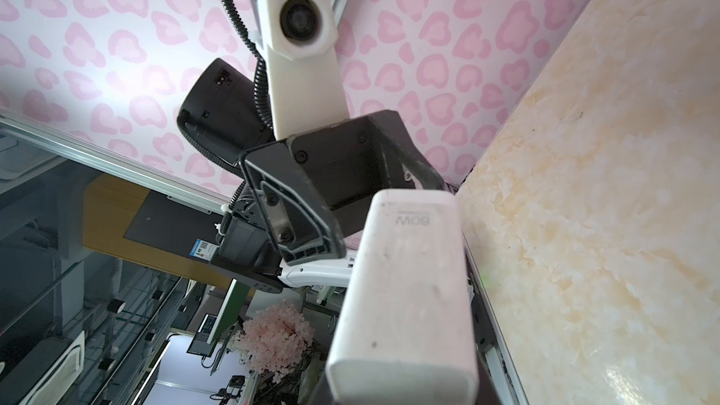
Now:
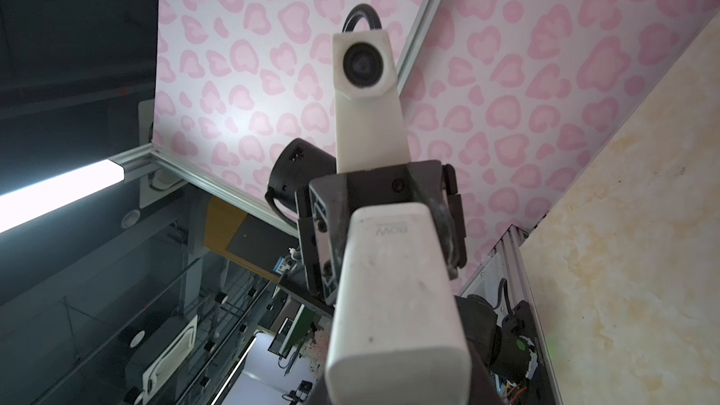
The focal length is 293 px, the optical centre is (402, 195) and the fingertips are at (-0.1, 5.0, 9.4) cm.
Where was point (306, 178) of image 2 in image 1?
[235, 114]
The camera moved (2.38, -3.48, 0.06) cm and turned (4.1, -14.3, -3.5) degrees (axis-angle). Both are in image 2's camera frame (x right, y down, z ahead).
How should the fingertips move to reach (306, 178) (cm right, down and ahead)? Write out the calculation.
Same point in image 1: (235, 114)
Lens distortion: small
With the camera's turn undone = (235, 114) rotated by (-4.1, 14.3, 3.5) degrees = (327, 136)
Parallax in y = 136 - 178 = -42 px
Pixels from centre = 136 - 195 = -59 px
Depth = (focal length · move down - pixels from centre · move ahead) / parallax = (293 · (-3.48) - (-59) · 0.06) / (-42) = (-1019.64 - (-3.54)) / (-42) = -1016.1 / (-42) = 24.2 cm
Right of the camera = (x - centre x) · depth / focal length = (306 - 402) · 24.2 / 293 = -7.9 cm
Down from the camera = (y - centre y) · depth / focal length = (178 - 195) · 24.2 / 293 = -1.4 cm
Offset = (right, down, depth) - fingertips = (-7.9, -1.4, 24.2) - (-0.1, 5.0, 9.4) = (-7.8, -6.4, 14.8) cm
Between the fingers? no
